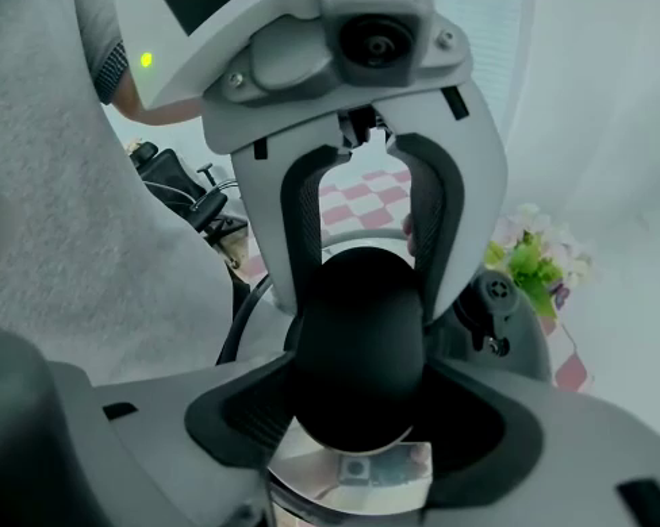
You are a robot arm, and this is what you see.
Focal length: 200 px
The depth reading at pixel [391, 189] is 569 mm.
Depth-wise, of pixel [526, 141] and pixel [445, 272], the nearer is pixel [445, 272].
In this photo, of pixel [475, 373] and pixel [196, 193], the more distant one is pixel [196, 193].
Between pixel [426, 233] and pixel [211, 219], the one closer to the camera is pixel [426, 233].
